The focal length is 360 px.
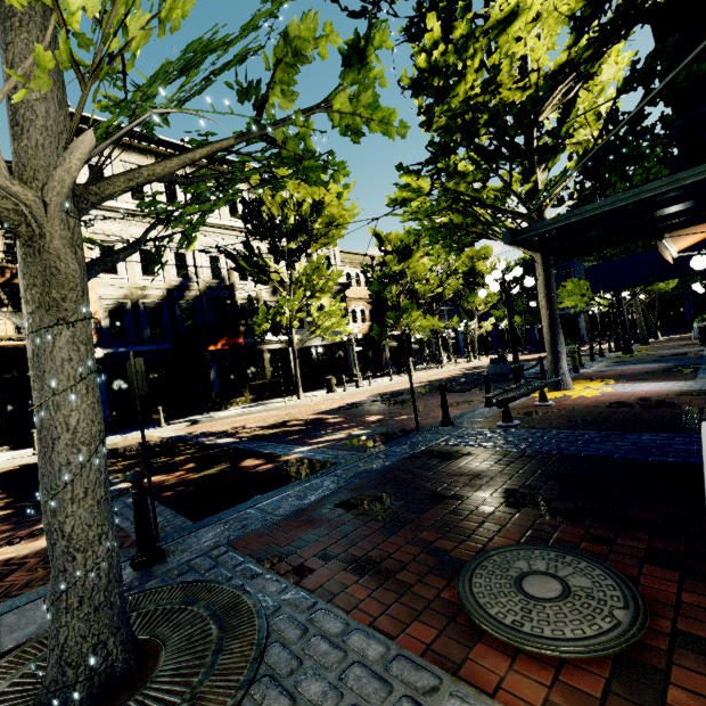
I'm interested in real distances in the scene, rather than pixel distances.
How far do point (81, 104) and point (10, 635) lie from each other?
3593 millimetres

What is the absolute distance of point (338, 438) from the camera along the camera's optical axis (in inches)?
335

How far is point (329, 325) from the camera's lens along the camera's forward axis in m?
19.3

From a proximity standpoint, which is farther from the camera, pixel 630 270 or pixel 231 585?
pixel 630 270

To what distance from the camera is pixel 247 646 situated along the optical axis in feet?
7.23

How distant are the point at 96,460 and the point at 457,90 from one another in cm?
775

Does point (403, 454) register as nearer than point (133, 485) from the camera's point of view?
No

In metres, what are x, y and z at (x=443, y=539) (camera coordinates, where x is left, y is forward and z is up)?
(-0.79, 3.16, -1.63)

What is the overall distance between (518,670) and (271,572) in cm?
193

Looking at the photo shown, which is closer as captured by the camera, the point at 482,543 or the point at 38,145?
the point at 38,145

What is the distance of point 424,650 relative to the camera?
2021mm

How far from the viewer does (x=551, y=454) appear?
490 centimetres

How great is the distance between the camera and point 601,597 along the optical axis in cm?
214

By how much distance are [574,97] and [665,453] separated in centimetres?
1006

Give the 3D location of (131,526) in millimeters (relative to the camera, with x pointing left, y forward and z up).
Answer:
(2951, 4874, -2317)

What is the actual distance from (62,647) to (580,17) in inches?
414

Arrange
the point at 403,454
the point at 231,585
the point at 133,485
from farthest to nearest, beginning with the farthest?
1. the point at 403,454
2. the point at 133,485
3. the point at 231,585

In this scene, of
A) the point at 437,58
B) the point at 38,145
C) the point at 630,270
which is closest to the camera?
the point at 38,145

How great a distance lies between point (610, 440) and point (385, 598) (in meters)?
4.27

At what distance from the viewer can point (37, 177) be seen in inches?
79.5

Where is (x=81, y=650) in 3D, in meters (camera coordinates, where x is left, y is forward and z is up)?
(1.47, 1.98, -1.61)

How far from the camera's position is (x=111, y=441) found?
44.9ft

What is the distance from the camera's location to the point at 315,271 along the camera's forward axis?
775 inches
